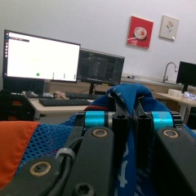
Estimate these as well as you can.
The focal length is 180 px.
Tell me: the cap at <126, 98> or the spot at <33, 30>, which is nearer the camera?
The cap at <126, 98> is in front.
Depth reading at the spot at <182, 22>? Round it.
3.4 meters, roughly.
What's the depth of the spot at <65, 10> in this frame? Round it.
Looks like 2.7 meters.
